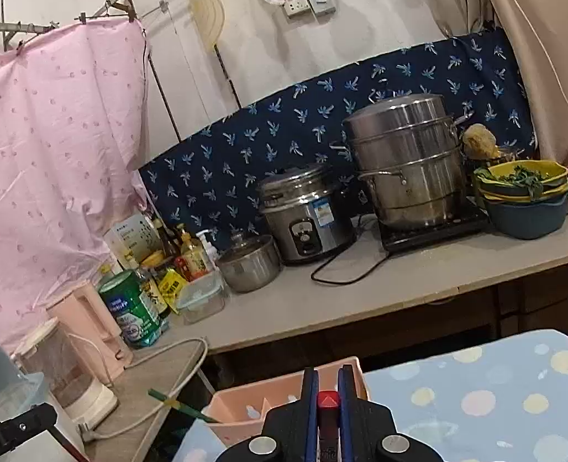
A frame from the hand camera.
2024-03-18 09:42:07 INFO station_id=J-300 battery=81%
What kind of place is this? A home kitchen with a cluttered counter.
Is the distance from the camera to the steel steamer pot seen at [405, 166] greater than the distance to the green chopstick seen at [178, 404]? Yes
Depth of the point at [41, 229] from the viewer (millimetres)? Digits only. 797
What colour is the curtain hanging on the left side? The curtain on the left is pink.
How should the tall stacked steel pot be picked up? By both side handles, keeping it level.
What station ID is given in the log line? The station ID in the log line is J-300.
